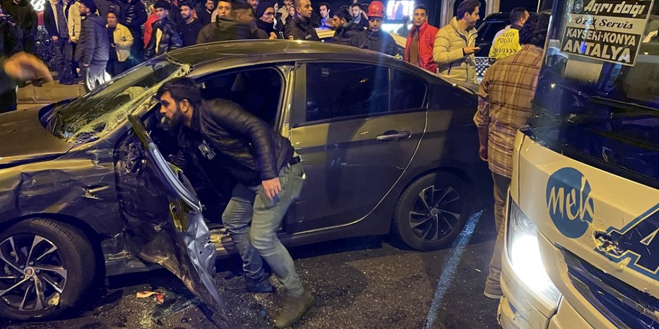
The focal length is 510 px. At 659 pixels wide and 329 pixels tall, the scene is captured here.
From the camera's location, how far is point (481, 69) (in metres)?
8.91

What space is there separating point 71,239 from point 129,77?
128cm

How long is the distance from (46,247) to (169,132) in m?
0.98

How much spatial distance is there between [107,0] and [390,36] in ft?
17.7

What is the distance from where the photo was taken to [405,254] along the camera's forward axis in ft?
13.0

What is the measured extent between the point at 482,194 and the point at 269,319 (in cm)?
196

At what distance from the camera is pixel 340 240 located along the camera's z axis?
415 cm

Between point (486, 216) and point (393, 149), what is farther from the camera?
point (486, 216)

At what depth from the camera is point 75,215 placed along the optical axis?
2900 millimetres

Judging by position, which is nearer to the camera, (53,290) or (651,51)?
(651,51)

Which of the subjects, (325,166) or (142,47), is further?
(142,47)

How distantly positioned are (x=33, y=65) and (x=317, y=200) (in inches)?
72.9

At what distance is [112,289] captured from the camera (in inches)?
133

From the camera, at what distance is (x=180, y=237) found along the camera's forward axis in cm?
268

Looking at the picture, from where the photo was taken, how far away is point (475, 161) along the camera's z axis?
3910 millimetres

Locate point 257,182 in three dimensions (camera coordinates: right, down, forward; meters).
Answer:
(-0.41, 0.10, 2.91)

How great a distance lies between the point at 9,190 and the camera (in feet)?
8.98

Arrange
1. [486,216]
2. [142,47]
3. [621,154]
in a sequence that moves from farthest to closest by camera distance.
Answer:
[142,47] > [486,216] > [621,154]

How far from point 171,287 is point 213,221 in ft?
1.73

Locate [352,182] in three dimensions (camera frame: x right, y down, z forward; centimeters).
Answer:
(16, 12, 354)

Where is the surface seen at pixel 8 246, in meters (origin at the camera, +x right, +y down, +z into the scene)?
(-1.83, 0.47, 2.86)

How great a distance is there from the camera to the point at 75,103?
356cm

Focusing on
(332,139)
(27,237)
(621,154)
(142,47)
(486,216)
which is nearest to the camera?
(621,154)
